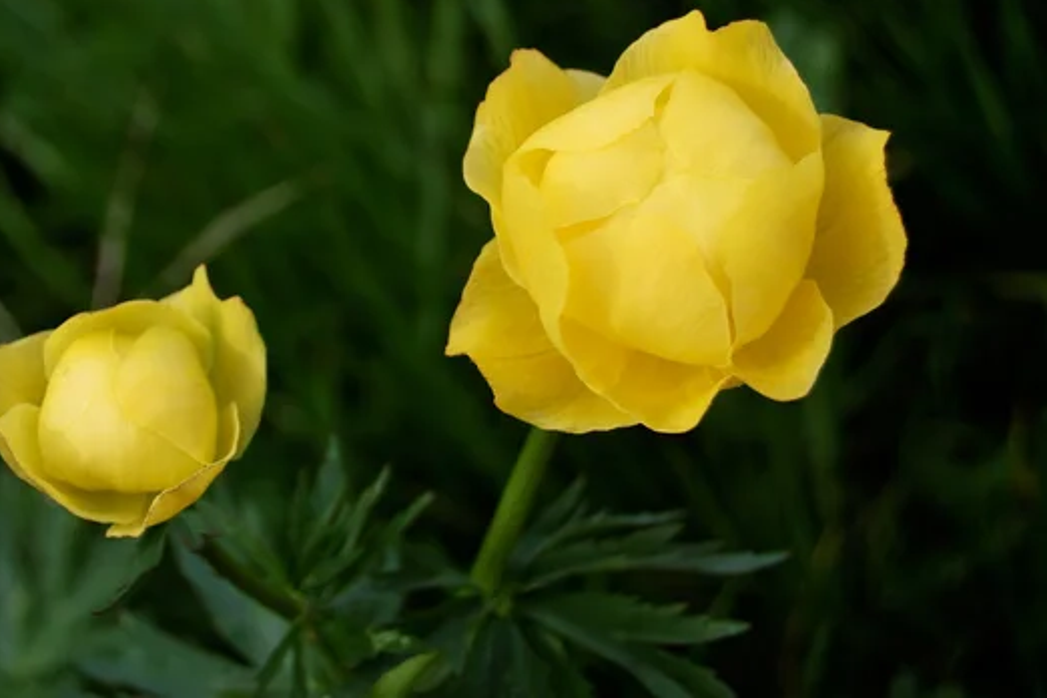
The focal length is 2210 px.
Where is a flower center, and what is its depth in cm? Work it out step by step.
Pixel: (129, 412)
Edge pixels: (41, 444), (209, 384)
Size in pixels = √((209 - 41)² + (444 - 384)²) = 178 px
Actual size ≈ 1.6 cm
Depth = focal length · actual size / size in pixels = 2210 · 1.6 / 178 = 19.9 cm
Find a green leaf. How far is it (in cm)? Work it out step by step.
Pixel: (636, 618)
Edge pixels: (526, 602), (745, 630)
Size in pixels = √((745 - 526)² + (630 - 602)²) = 221 px
Actual size ≈ 2.2 cm
Depth = focal length · actual size / size in pixels = 2210 · 2.2 / 221 = 22.0 cm
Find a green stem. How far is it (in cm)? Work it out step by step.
Pixel: (512, 510)
Edge pixels: (480, 588), (544, 432)
Size in pixels = √((544 - 480)² + (588 - 432)²) = 169 px
Actual size ≈ 1.6 cm
Depth = focal length · actual size / size in pixels = 2210 · 1.6 / 169 = 20.9 cm
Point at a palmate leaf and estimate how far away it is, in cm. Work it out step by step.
Pixel: (616, 546)
Edge pixels: (518, 542), (783, 554)
Size in pixels = √((783 - 518)² + (554 - 542)²) = 265 px
Actual size ≈ 2.7 cm
Depth = focal length · actual size / size in pixels = 2210 · 2.7 / 265 = 22.5 cm
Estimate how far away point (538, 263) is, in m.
0.178
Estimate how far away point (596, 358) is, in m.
0.182
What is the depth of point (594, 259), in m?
0.179
